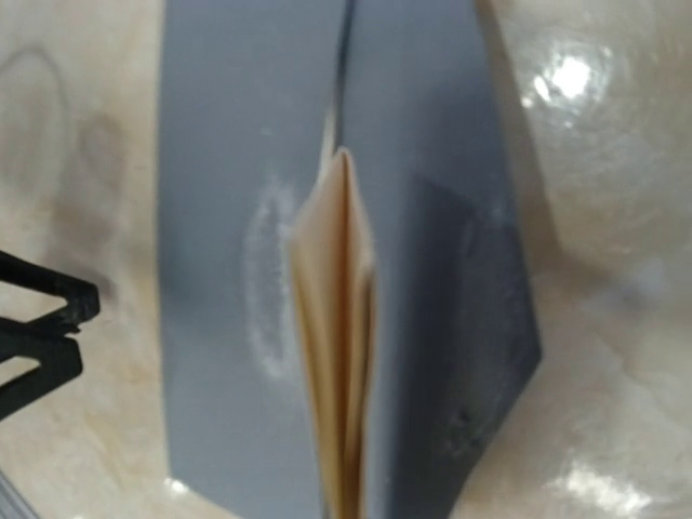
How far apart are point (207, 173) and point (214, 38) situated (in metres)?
0.050

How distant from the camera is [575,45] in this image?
0.423ft

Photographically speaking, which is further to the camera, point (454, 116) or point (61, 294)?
point (61, 294)

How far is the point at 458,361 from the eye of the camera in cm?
15.4

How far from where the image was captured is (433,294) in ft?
0.511

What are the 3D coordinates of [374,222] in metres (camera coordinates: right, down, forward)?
(0.010, -0.011, 0.164)

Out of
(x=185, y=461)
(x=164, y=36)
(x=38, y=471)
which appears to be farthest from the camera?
(x=38, y=471)

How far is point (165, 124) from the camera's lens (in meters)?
0.213

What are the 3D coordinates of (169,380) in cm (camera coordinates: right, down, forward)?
(-7.5, 5.2, 23.2)

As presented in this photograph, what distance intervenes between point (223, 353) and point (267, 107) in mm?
94

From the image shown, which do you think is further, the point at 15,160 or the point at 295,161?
the point at 15,160

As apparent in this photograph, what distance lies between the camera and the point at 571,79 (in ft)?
0.429

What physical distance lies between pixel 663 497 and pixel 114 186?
0.783 ft

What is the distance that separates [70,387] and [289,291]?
6.97 inches

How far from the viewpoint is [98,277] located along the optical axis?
254 mm

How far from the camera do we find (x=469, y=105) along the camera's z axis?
146 millimetres

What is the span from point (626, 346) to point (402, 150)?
3.21 inches

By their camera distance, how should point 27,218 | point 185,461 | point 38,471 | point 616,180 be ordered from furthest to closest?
point 38,471, point 27,218, point 185,461, point 616,180

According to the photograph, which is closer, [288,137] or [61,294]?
[288,137]

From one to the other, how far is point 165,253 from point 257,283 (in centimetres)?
5.1

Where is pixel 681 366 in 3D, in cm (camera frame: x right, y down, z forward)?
(8.6, 2.7, 12.4)

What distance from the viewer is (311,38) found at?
170 millimetres

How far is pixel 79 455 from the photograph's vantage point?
0.294 metres
